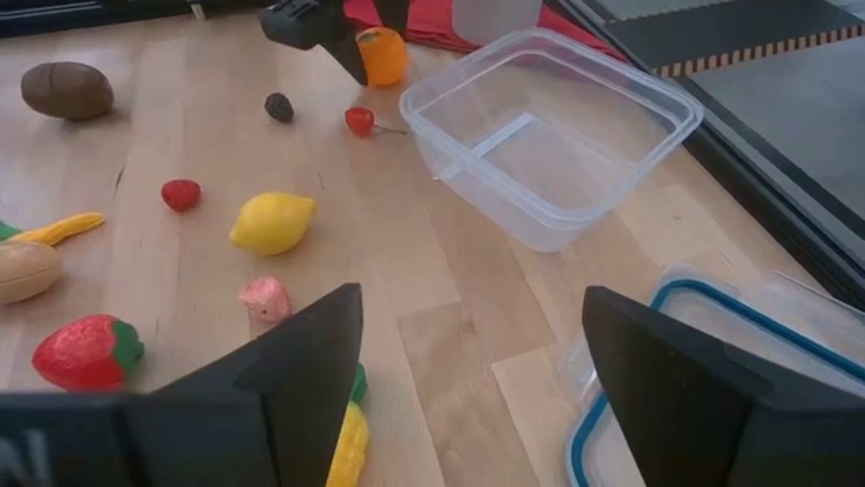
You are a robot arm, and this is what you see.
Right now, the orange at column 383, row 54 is 37.4 cm from the gripper tips.
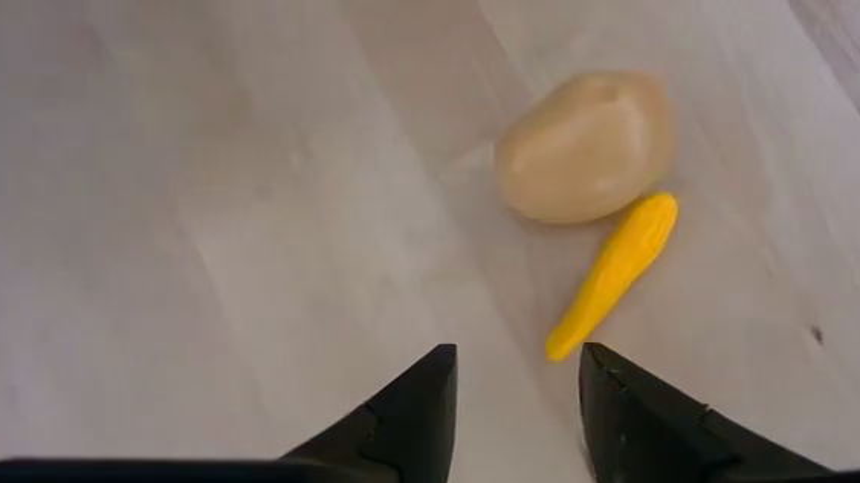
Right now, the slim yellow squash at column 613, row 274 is 6.6 cm from the gripper tips.
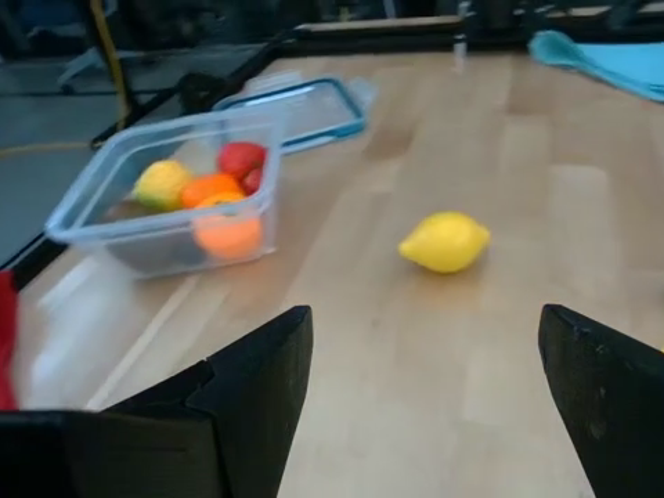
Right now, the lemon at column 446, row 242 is 20.1 cm from the gripper tips.
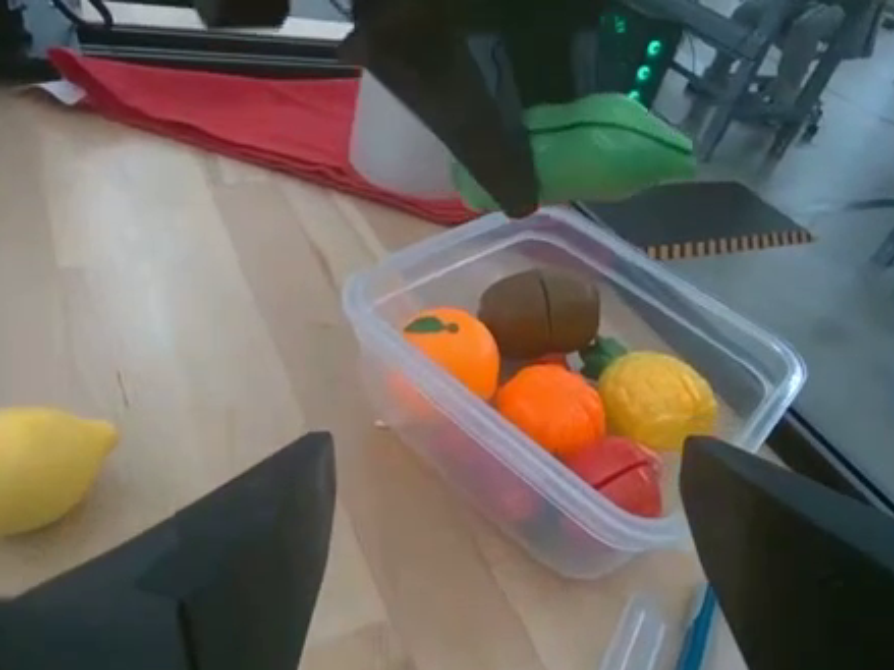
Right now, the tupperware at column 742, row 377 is 27.3 cm from the gripper tips.
